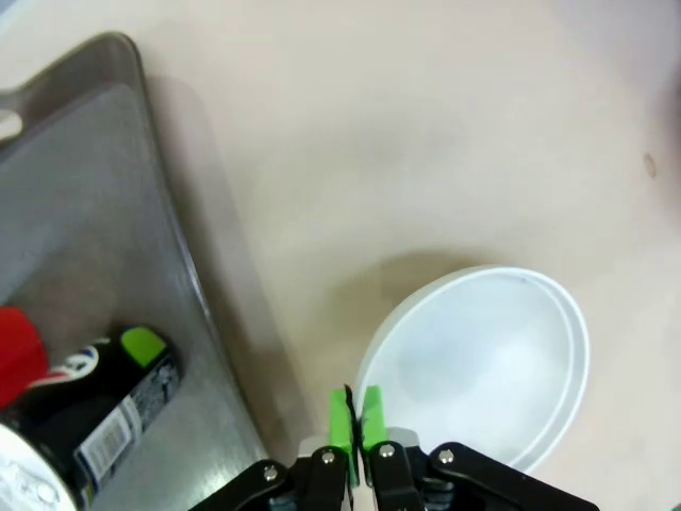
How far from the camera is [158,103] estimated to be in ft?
0.543

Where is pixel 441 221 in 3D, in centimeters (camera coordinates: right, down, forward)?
(5.6, -2.1, 19.1)

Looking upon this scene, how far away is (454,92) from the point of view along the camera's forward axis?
17.5 cm

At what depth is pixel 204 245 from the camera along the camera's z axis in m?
0.184

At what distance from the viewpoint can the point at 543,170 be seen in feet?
0.618

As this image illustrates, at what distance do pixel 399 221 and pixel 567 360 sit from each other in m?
0.106

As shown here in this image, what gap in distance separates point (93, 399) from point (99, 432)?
15mm

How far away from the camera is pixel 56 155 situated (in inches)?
6.53

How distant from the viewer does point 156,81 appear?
16.3 cm

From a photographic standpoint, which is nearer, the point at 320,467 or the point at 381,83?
the point at 320,467

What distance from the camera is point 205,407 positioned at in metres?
0.198

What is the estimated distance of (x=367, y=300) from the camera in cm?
19.6

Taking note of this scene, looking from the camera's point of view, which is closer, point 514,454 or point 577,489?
point 514,454

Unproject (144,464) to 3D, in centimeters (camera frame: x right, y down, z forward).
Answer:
(-12.0, 12.8, 20.4)

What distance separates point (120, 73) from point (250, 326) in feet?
0.486

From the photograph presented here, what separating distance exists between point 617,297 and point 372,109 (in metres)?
0.203
